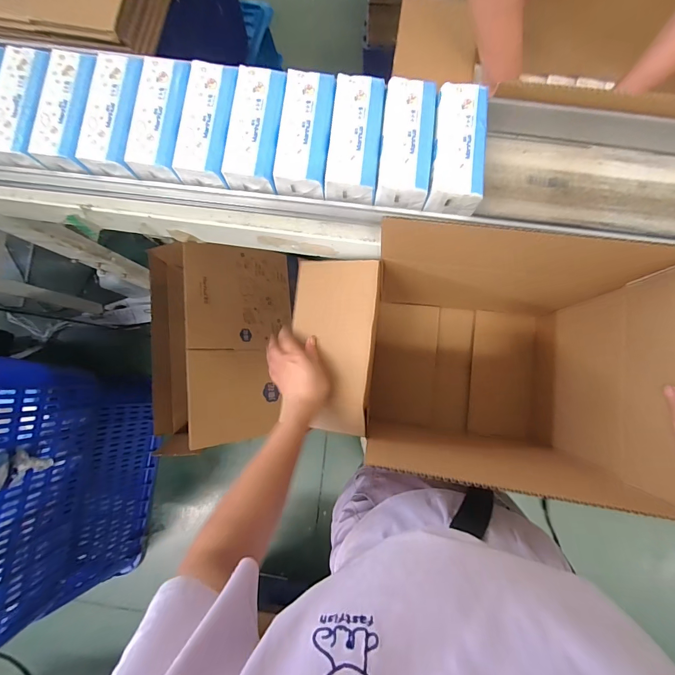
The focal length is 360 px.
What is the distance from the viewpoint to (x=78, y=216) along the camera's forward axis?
0.540m

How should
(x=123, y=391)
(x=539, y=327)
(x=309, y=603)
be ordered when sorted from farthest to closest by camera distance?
1. (x=123, y=391)
2. (x=539, y=327)
3. (x=309, y=603)

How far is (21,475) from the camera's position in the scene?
30.21 inches

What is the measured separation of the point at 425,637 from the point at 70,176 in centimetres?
60.2

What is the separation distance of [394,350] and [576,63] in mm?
662

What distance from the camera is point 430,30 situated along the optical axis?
0.596m

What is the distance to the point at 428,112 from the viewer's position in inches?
16.53

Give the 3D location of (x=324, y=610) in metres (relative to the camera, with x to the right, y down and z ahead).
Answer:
(-0.007, 0.150, 0.196)

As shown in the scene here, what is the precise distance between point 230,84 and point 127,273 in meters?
0.717

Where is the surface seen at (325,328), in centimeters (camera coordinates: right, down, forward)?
(-1.9, -1.4, 54.7)

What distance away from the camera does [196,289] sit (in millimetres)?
973

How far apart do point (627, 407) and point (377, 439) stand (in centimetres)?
43.4

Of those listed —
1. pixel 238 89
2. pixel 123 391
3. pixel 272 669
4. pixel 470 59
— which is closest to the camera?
pixel 272 669

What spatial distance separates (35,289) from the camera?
1.050 m

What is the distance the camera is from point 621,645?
19.7 cm

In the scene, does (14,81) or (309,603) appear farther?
(14,81)

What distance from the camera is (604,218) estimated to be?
48.0 cm

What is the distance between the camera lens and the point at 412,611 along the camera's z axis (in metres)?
0.196

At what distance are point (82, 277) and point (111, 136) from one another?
1310 millimetres

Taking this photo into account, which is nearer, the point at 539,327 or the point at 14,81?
the point at 14,81

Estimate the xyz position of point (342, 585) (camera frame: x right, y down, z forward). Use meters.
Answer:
(0.003, 0.148, 0.213)

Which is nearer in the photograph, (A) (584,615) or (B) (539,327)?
(A) (584,615)

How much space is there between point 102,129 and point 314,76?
26.2 centimetres
